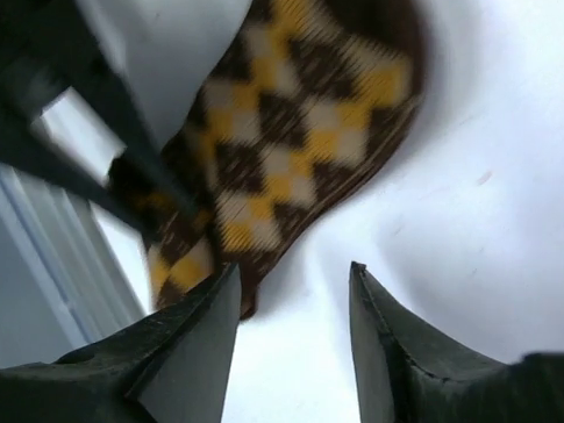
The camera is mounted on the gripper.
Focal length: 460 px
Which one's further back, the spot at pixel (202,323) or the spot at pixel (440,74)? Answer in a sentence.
The spot at pixel (440,74) is the more distant one.
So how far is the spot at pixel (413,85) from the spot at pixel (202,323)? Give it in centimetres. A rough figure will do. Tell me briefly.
Straight line: 10 cm.
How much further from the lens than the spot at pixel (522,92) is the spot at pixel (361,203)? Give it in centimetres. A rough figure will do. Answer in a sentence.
The gap is 5 cm.
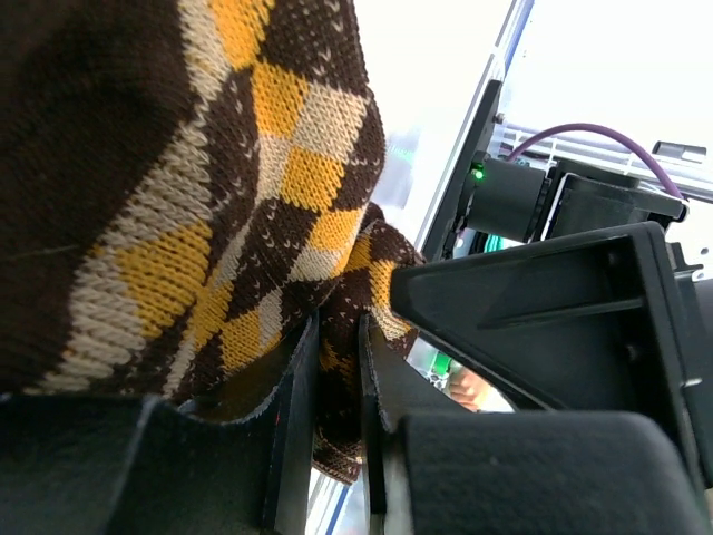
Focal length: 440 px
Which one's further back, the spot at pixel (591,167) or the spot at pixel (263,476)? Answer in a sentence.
The spot at pixel (591,167) is the more distant one.
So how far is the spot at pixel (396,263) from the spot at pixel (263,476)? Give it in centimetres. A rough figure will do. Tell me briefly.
Straight line: 10 cm.
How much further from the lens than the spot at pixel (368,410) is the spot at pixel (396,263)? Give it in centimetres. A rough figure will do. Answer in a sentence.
The gap is 8 cm.
